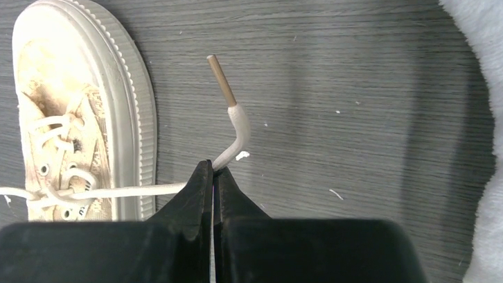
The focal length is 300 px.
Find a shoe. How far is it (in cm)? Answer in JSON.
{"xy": [84, 88], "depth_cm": 19.3}
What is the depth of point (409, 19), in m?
0.156
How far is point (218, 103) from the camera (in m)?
0.207
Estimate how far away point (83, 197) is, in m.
0.197
